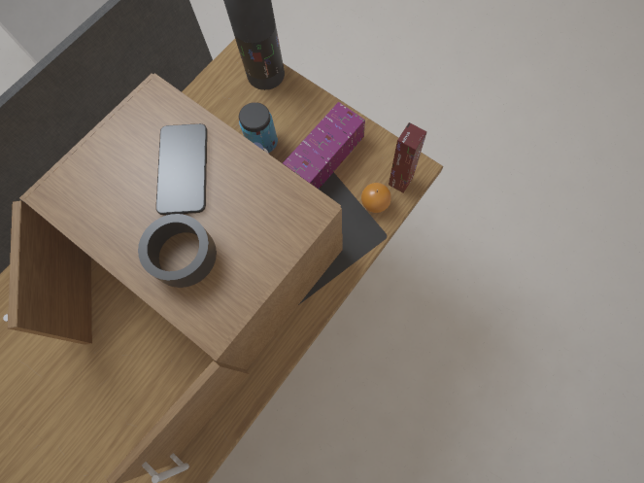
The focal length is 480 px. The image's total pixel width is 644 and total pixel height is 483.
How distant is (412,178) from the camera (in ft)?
3.386

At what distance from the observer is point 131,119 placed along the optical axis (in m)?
0.850

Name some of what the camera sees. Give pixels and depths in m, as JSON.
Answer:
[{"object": "jar", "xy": [258, 125], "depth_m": 0.975}, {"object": "phone", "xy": [182, 169], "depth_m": 0.807}, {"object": "box", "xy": [326, 146], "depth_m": 0.994}]

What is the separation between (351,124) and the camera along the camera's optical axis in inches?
39.64

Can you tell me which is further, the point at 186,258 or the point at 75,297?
the point at 75,297

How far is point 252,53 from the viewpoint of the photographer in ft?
3.316

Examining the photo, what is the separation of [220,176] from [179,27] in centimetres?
65.3

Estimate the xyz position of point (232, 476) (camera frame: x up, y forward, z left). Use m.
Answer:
(-0.754, 1.566, 0.284)

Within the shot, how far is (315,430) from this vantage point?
159.6 centimetres

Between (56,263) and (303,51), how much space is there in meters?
1.509

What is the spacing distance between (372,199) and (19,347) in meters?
0.742

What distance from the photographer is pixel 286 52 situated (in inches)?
81.40

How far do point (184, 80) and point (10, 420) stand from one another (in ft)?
3.049

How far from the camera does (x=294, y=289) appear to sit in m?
0.855

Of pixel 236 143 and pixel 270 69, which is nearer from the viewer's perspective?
pixel 236 143

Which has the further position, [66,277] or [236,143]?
[66,277]

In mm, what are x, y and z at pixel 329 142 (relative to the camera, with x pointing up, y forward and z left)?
(204, 996, -17)

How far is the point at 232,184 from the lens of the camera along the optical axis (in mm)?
804
